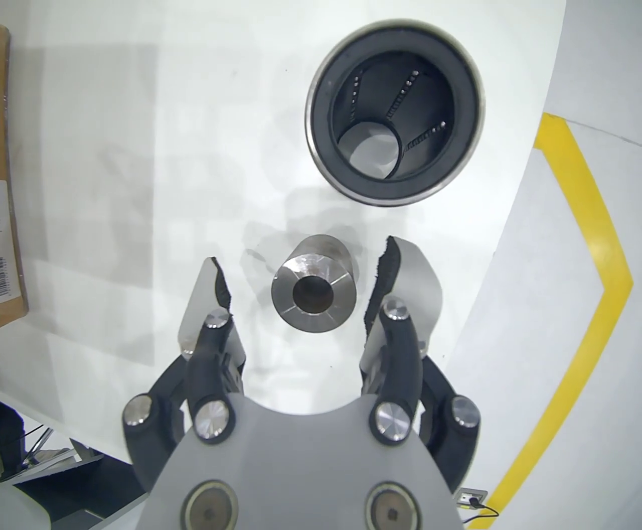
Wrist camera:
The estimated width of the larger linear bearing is 5 cm.
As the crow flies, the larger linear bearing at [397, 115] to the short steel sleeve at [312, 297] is 9 cm.
